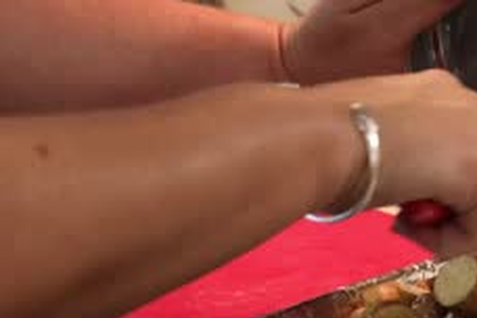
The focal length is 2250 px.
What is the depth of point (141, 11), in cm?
156.3
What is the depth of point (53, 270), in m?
1.02
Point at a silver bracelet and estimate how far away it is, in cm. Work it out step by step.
Location: (373, 166)
Edge pixels: (346, 218), (373, 118)
Apparent span = √((373 - 346)² + (218 - 118)²) = 104 px
True span ≈ 5.3 cm
Distance = focal length × true span / apparent span = 2250 × 5.3 / 104 = 114.7 cm
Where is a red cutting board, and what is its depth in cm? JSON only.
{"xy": [273, 279], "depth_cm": 163.4}
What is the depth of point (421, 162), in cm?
117.3
